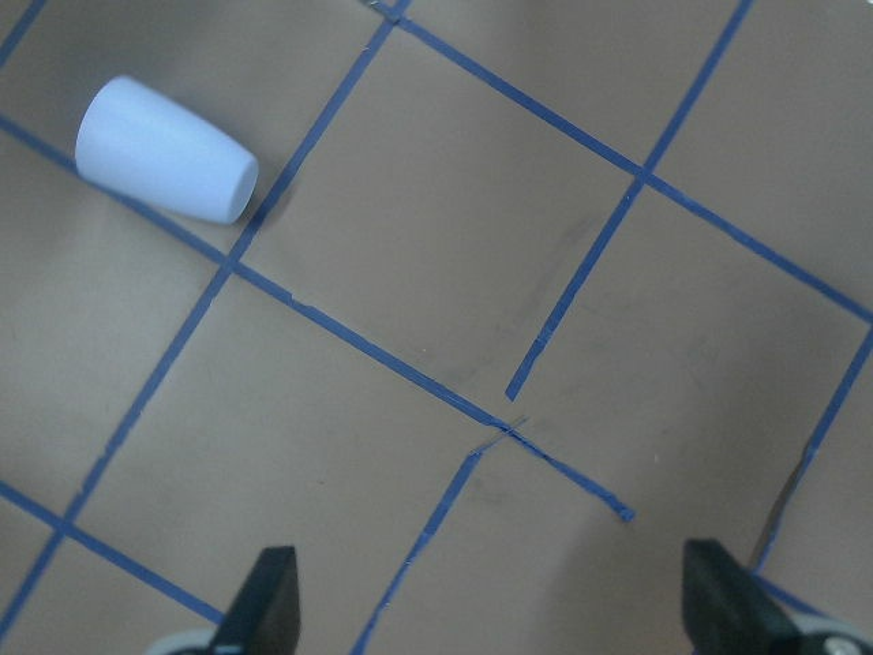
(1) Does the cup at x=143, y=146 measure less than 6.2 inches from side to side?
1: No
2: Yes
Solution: 2
